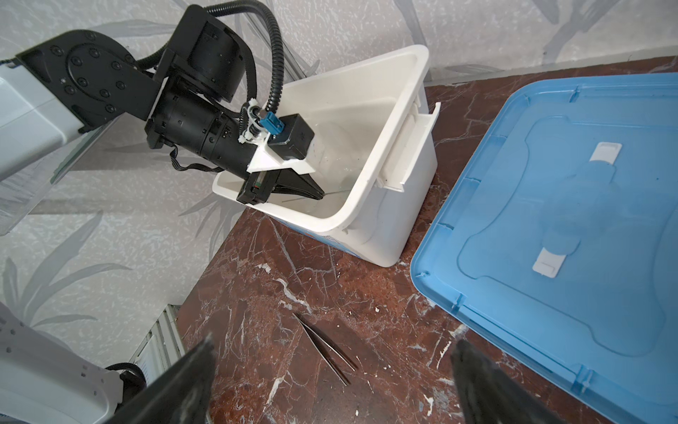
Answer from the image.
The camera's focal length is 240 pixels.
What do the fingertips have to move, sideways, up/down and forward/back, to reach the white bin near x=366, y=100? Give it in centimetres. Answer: right: 6.1 cm, then up: 6.7 cm, then forward: 34.7 cm
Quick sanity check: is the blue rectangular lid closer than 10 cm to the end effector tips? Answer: nope
